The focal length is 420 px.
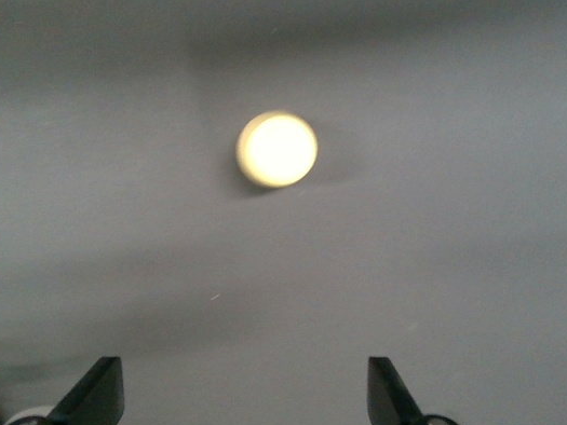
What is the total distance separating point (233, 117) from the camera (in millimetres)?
424

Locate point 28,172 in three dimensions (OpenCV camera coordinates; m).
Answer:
(-0.261, -0.042, 0.414)

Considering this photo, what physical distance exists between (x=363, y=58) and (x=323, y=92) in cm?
5.1

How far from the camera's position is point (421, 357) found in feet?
1.602

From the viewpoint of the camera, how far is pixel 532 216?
471mm

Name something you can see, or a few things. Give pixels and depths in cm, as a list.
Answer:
- yellow cup (279, 150): 34.4 cm

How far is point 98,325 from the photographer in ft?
1.468

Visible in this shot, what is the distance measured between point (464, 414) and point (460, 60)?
408mm

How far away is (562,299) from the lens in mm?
491

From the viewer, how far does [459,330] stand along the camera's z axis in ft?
1.596

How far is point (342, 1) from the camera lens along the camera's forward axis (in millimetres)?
416

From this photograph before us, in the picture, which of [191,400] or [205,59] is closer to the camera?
[205,59]

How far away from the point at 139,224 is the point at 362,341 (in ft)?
0.919

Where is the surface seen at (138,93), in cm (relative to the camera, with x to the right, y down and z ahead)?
(-14.4, -11.9, 41.2)

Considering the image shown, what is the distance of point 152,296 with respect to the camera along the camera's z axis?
0.447 metres

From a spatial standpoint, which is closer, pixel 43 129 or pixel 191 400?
pixel 43 129

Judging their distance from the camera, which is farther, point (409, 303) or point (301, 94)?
point (409, 303)

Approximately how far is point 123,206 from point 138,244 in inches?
1.69
